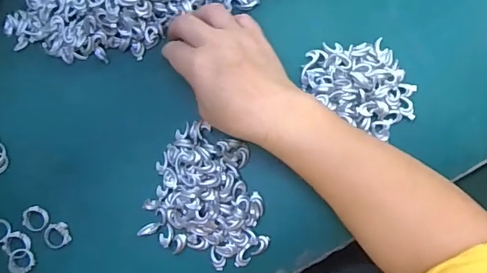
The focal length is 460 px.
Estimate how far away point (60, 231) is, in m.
0.411
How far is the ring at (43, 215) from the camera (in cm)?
41.8
